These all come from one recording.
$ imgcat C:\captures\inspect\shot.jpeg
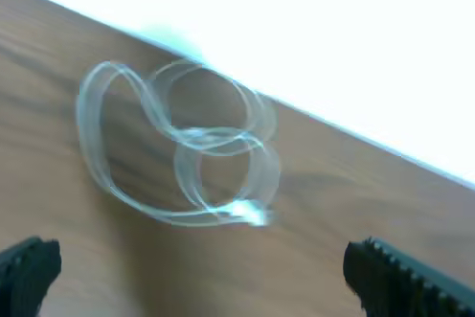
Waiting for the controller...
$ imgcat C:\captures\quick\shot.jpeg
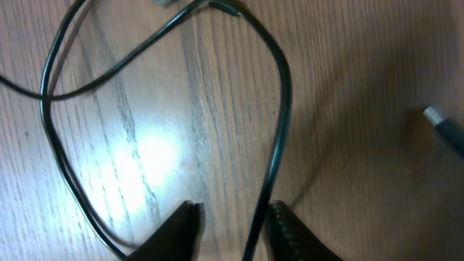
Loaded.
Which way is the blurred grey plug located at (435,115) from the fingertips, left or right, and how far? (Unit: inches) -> Looks like 5.8in to the right.
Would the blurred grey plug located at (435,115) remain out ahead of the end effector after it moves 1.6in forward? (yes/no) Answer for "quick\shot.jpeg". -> yes
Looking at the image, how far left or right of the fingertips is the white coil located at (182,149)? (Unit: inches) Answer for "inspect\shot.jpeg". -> 0.9in to the left or so.
